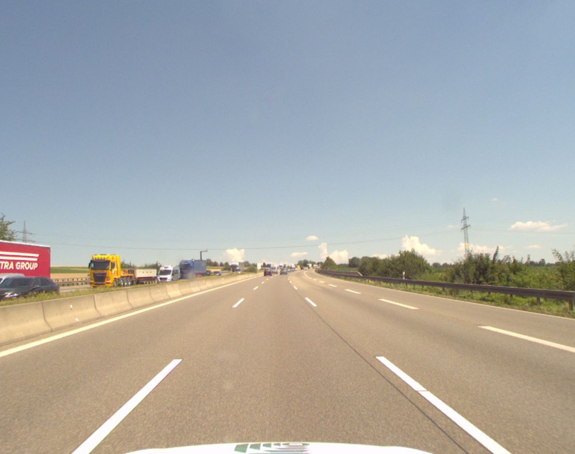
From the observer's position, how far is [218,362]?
758 cm

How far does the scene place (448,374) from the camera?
677 cm

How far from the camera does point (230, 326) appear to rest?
12652 millimetres

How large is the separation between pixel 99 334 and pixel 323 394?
7809 millimetres

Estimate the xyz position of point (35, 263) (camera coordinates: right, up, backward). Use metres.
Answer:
(-19.01, -2.69, -33.61)

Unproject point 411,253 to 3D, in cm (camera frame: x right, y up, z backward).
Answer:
(1354, -303, -5160)

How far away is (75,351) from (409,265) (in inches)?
1692

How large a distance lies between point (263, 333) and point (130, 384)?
217 inches

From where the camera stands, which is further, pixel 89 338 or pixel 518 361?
pixel 89 338

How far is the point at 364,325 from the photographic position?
12.8 m

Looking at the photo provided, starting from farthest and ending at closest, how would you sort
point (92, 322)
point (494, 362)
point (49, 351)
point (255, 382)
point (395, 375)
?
point (92, 322)
point (49, 351)
point (494, 362)
point (395, 375)
point (255, 382)

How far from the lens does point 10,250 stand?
100 feet

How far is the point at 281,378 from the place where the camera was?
254 inches

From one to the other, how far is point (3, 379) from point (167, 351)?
2885 millimetres

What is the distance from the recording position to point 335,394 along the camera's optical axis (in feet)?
18.4

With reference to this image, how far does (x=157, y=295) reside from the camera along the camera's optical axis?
23.4 meters

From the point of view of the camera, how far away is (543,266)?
2405cm

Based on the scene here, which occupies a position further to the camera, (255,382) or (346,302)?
(346,302)

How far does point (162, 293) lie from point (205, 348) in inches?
641

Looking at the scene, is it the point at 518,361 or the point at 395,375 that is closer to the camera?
the point at 395,375

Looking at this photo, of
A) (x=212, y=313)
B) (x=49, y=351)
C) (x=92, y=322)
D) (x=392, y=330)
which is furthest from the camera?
(x=212, y=313)

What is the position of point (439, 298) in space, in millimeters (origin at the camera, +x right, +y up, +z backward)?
(8036, -3794, -24756)

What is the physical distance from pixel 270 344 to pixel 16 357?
4.87 m
